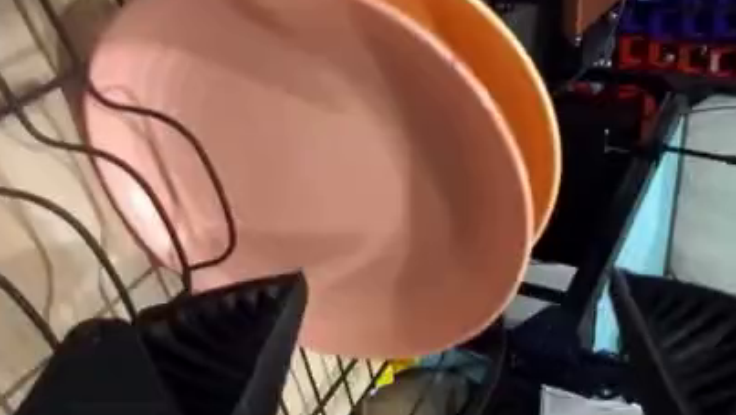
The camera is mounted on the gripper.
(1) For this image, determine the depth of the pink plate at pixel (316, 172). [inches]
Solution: 11.9 inches
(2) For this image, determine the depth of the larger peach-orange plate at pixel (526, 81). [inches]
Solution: 9.6 inches
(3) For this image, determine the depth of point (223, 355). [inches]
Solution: 6.4 inches
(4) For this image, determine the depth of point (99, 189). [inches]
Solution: 11.5 inches
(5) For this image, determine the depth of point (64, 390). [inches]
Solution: 5.6 inches
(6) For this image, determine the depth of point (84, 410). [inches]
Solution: 5.4 inches
